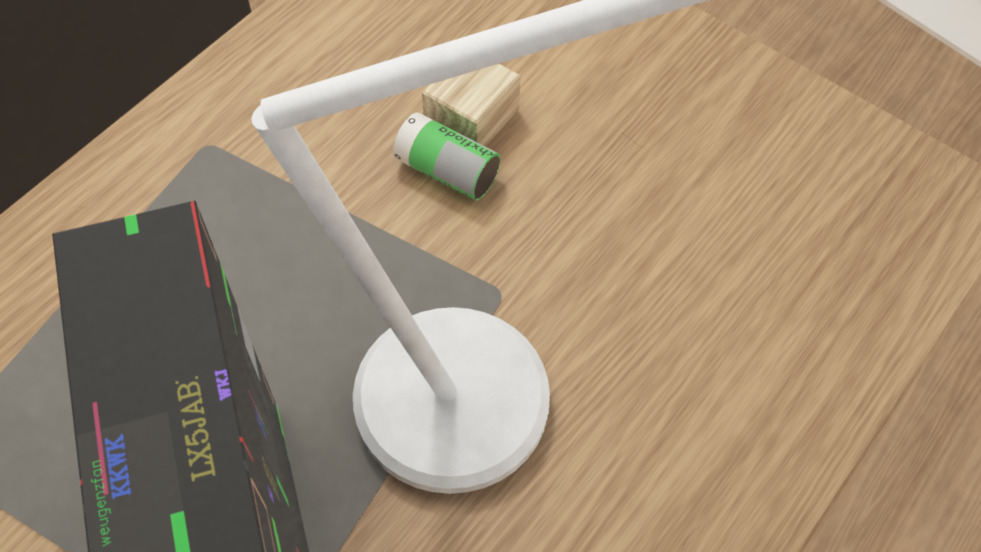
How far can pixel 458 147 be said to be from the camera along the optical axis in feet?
2.20

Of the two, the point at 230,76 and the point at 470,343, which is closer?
the point at 470,343

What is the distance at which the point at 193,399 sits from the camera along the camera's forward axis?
15.24 inches

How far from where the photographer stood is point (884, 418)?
2.023 ft

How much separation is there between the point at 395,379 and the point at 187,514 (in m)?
0.24

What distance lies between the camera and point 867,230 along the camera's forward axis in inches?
26.83

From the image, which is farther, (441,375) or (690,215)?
(690,215)

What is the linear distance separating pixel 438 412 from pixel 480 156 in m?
0.17

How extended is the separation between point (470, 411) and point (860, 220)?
0.935ft

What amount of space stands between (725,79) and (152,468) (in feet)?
1.66

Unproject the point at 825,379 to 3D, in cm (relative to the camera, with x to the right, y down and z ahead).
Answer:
(19.5, 6.1, 62.8)

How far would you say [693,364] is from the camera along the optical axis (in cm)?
63.2

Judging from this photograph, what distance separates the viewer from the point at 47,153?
3.717 feet

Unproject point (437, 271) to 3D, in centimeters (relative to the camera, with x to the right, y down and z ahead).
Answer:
(-3.3, -0.3, 66.1)

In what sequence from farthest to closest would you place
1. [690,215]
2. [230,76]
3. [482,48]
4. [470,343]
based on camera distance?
[230,76]
[690,215]
[470,343]
[482,48]

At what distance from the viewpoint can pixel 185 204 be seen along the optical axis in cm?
43.0

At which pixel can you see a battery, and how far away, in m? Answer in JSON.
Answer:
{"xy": [446, 156], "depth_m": 0.669}

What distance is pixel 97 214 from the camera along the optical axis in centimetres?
68.1
